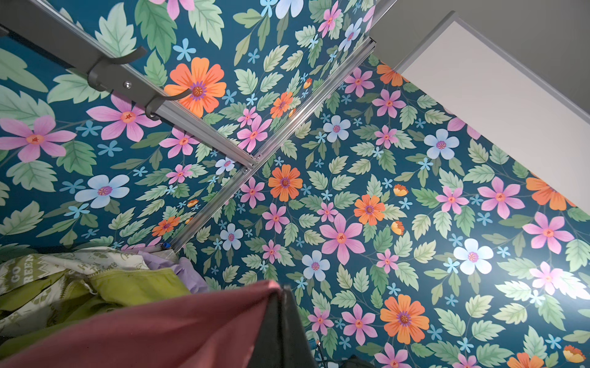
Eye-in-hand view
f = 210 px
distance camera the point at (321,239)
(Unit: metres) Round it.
0.65 m.

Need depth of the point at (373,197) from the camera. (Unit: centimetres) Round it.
63 cm.

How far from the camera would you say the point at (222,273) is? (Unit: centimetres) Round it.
72 cm.

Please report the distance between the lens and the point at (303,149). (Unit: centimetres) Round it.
70 cm.

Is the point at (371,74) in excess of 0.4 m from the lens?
Yes.

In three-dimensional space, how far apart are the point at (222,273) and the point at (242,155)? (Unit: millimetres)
402 mm.

